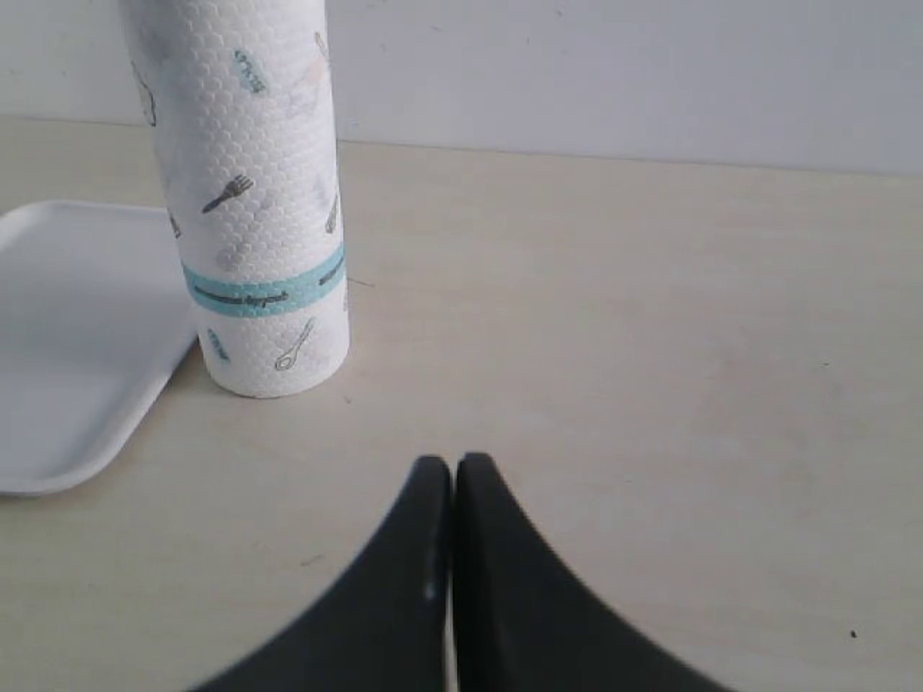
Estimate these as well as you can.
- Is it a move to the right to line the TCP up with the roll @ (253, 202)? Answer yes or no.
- No.
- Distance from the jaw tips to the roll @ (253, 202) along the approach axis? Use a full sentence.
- The fingertips would come level with the roll @ (253, 202) after a forward move of 21.4 cm.
